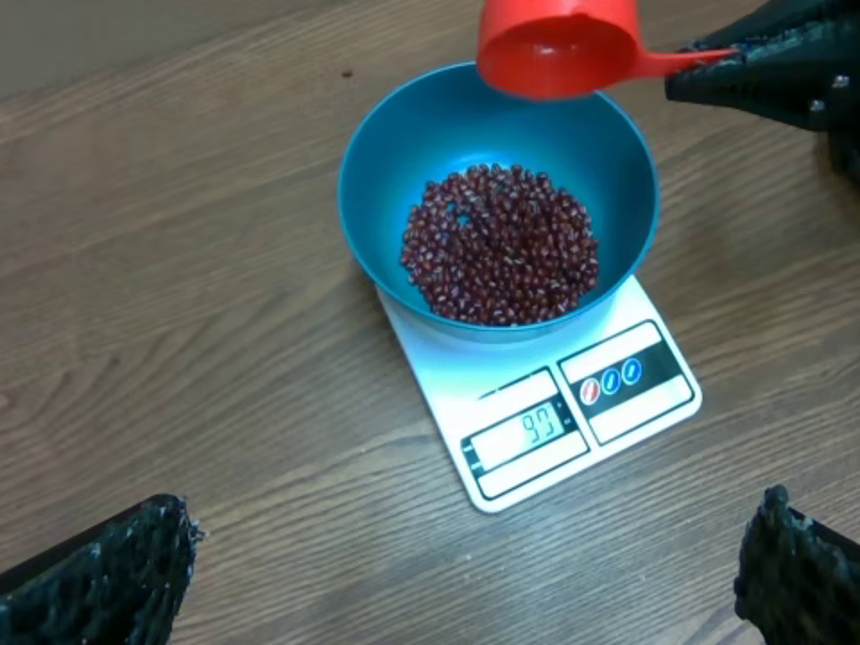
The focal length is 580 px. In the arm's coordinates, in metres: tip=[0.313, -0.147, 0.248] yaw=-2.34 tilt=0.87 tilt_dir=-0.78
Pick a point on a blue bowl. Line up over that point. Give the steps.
Blue bowl: pixel (447, 124)
Spot straight below the gripper: (470, 567)
Gap right in the picture ≈ -0.016 m
Gap up in the picture ≈ 0.248 m
Picture right, in the arm's axes = (cos(yaw), sin(yaw)) = (cos(-2.34), sin(-2.34)) = (-0.696, -0.718)
Picture up, in the arm's axes = (-sin(yaw), cos(yaw)) = (0.718, -0.696)
Move = gap right × picture right + gap up × picture up = -0.016 × (-0.696, -0.718) + 0.248 × (0.718, -0.696) = (0.189, -0.161) m
Target = tip + move = (0.313, -0.147) + (0.189, -0.161) = (0.502, -0.308) m
Length of the move = √(0.189² + (-0.161)²) = 0.248 m
Lined up before the move (within 0.02 m)? 0.248 ≥ 0.02, so no
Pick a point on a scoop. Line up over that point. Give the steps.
Scoop: pixel (558, 45)
Spot straight below the gripper: (470, 567)
Gap right in the picture ≈ 0.033 m
Gap up in the picture ≈ 0.187 m
Picture right, in the arm's axes = (cos(yaw), sin(yaw)) = (cos(-2.34), sin(-2.34)) = (-0.696, -0.718)
Picture up, in the arm's axes = (-sin(yaw), cos(yaw)) = (0.718, -0.696)
Move = gap right × picture right + gap up × picture up = 0.033 × (-0.696, -0.718) + 0.187 × (0.718, -0.696) = (0.111, -0.154) m
Target = tip + move = (0.313, -0.147) + (0.111, -0.154) = (0.424, -0.301) m
Length of the move = √(0.111² + (-0.154)²) = 0.190 m
Lined up before the move (within 0.02 m)? 0.190 ≥ 0.02, so no
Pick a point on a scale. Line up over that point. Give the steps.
Scale: pixel (547, 402)
Spot straight below the gripper: (470, 567)
Gap right in the picture ≈ 0.045 m
Gap up in the picture ≈ 0.090 m
Picture right, in the arm's axes = (cos(yaw), sin(yaw)) = (cos(-2.34), sin(-2.34)) = (-0.696, -0.718)
Picture up, in the arm's axes = (-sin(yaw), cos(yaw)) = (0.718, -0.696)
Move = gap right × picture right + gap up × picture up = 0.045 × (-0.696, -0.718) + 0.090 × (0.718, -0.696) = (0.033, -0.095) m
Target = tip + move = (0.313, -0.147) + (0.033, -0.095) = (0.346, -0.242) m
Length of the move = √(0.033² + (-0.095)²) = 0.101 m
Lined up before the move (within 0.02 m)? 0.101 ≥ 0.02, so no
